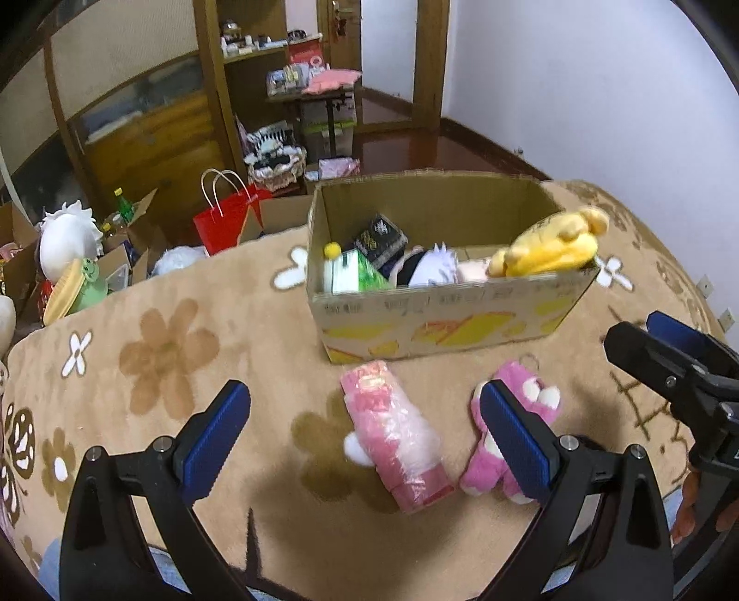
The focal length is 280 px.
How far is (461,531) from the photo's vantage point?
166mm

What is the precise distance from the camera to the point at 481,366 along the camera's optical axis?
0.26 m

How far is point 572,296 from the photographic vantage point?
0.685 feet

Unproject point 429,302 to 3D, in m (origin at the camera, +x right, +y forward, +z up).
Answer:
(0.044, 0.194, 0.000)

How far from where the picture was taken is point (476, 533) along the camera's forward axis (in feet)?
0.53

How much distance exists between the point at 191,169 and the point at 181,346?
3.709 ft

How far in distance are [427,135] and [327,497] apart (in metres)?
2.20

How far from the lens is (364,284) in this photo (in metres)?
0.21

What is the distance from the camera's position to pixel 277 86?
0.89 metres

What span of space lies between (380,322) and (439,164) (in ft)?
5.25

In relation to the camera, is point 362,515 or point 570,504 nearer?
point 570,504

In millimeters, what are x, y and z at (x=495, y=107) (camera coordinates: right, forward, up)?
(840, 1387, 1257)

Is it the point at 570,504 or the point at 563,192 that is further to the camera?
the point at 563,192

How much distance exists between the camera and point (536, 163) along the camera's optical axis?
1.33 m

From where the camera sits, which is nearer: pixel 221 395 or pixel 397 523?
pixel 221 395

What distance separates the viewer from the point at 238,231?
734mm

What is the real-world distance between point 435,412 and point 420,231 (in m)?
0.20

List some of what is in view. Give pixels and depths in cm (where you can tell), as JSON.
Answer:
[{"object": "loaded small table", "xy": [324, 97]}, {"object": "key ring", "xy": [510, 377]}, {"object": "red bag", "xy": [226, 222], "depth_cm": 70.1}, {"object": "cardboard box", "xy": [443, 319], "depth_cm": 21.5}, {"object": "green pack", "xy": [355, 275], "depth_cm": 21.3}, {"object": "white-haired doll", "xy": [432, 270], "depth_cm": 26.4}]
